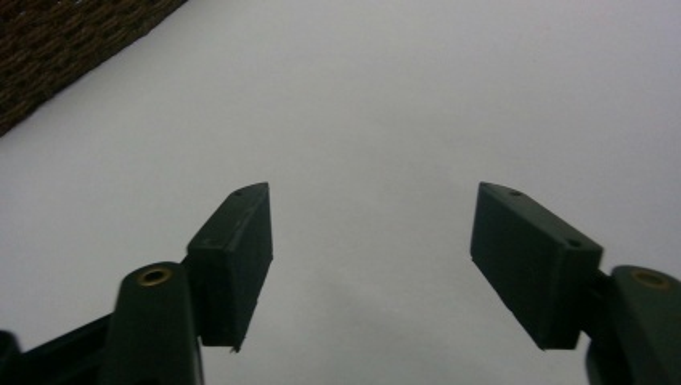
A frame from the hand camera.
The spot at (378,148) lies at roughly 22.8cm from the camera.
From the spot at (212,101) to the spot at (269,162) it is 8.2cm.
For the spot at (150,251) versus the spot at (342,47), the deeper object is the spot at (342,47).
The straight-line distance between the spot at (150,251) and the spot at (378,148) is 15.6cm.
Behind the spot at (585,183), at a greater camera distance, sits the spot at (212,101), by 7.6cm.
